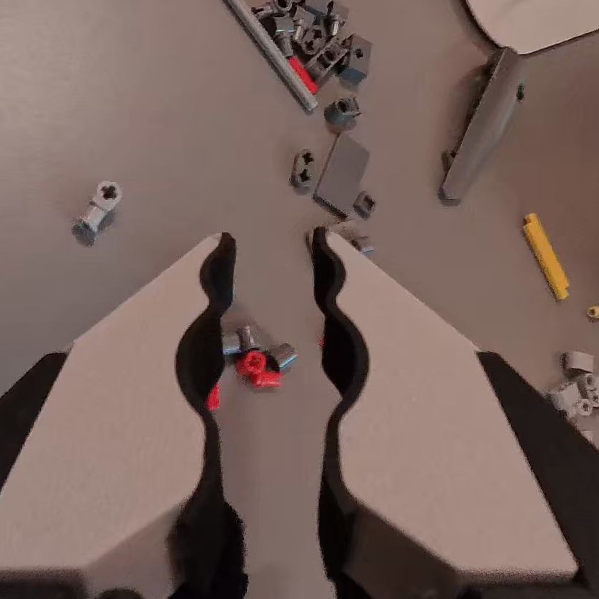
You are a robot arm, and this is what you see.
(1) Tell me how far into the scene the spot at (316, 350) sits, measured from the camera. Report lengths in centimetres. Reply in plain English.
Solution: From the lens, the spot at (316, 350) is about 21.2 cm away.
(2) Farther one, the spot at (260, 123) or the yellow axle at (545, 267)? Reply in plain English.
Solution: Out of the spot at (260, 123) and the yellow axle at (545, 267), the one further from the camera is the yellow axle at (545, 267).
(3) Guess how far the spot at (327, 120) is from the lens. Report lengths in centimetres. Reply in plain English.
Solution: The photo places the spot at (327, 120) at a depth of 23.3 cm.
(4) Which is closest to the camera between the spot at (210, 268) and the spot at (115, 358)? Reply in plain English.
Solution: Comparing the spot at (210, 268) with the spot at (115, 358), the nearer to the camera is the spot at (115, 358).
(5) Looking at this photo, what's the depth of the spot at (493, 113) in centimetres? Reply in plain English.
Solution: Along the camera's viewing axis, the spot at (493, 113) is 27.2 cm out.
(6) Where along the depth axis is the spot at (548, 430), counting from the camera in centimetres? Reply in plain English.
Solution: From the look of it, the spot at (548, 430) is 8.2 cm from the camera.
